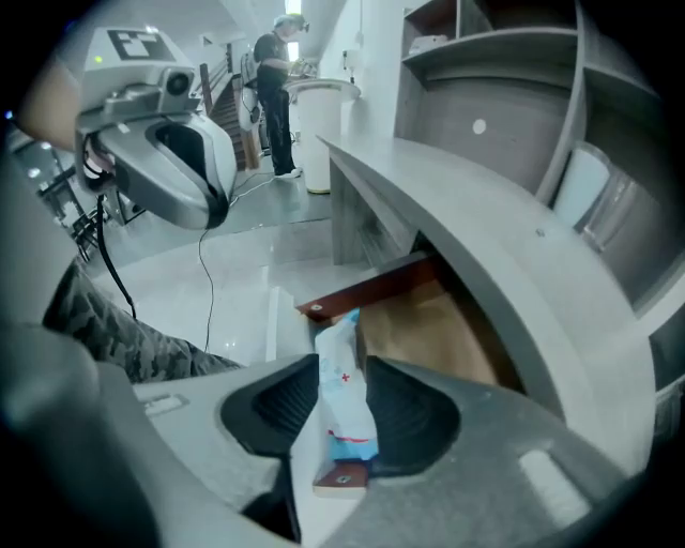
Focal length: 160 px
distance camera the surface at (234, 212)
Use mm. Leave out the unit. 943
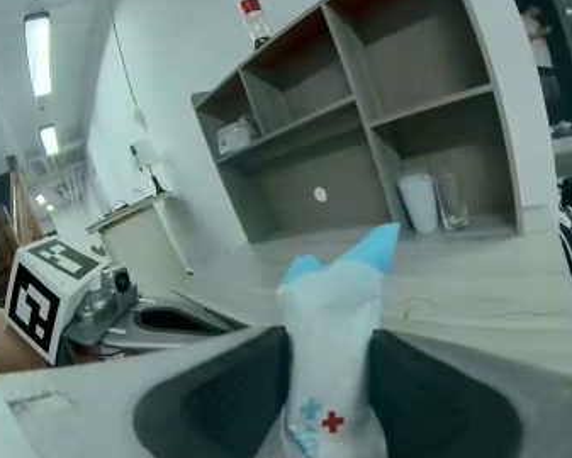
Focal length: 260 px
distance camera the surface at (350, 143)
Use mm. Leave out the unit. 656
